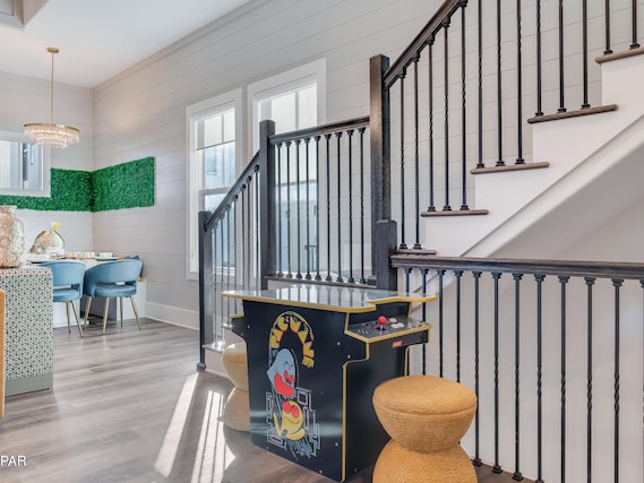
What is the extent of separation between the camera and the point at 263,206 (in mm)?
3465

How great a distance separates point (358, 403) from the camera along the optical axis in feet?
7.33

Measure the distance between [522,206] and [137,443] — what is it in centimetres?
227

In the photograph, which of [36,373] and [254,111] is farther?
[254,111]

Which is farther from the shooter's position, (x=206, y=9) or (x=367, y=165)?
(x=206, y=9)

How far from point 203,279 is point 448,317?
2.04 meters

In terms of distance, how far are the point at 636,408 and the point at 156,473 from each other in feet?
8.65

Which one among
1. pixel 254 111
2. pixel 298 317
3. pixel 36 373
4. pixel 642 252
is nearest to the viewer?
pixel 298 317

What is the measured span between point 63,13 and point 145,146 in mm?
1943

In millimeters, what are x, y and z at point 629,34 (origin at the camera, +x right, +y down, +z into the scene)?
(1676, -1129, 2732)

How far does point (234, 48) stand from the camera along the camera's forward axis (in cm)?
527

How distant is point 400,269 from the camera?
106 inches

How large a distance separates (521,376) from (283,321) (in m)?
1.69

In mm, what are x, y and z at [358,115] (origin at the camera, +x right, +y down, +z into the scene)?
(293, -1021, 4005)

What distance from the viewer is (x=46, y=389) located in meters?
3.50

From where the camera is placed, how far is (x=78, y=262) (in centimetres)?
529

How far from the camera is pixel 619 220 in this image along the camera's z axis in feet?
9.42

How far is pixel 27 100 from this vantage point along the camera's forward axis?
720 cm

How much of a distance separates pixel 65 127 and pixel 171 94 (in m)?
1.38

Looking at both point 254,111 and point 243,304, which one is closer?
point 243,304

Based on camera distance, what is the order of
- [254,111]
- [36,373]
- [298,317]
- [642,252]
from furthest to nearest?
[254,111], [36,373], [642,252], [298,317]

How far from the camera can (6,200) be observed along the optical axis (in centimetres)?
691

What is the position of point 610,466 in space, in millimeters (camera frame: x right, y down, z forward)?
(1708, 1335, 2965)
